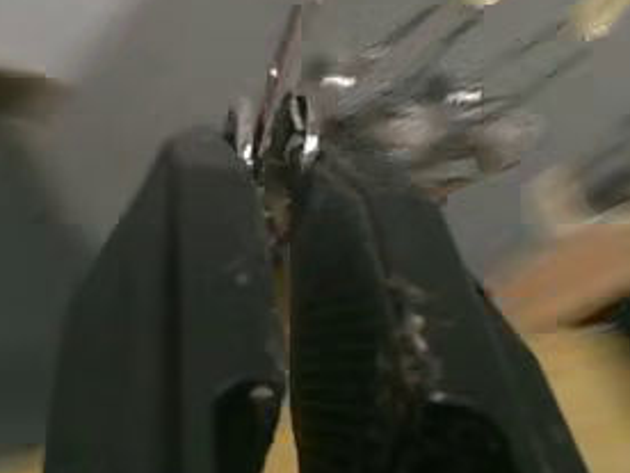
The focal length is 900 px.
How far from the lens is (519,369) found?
0.238 ft

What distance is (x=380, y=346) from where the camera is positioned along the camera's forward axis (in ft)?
0.23

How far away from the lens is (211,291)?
69 mm

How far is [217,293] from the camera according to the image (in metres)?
0.07

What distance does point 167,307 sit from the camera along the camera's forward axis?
2.71 inches

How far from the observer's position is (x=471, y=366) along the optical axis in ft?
0.23

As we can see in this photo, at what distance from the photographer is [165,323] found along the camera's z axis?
68 mm

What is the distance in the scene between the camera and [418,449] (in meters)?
0.07

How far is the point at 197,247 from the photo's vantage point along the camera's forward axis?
0.07 metres

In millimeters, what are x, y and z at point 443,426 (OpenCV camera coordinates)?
(9, 13, 67)
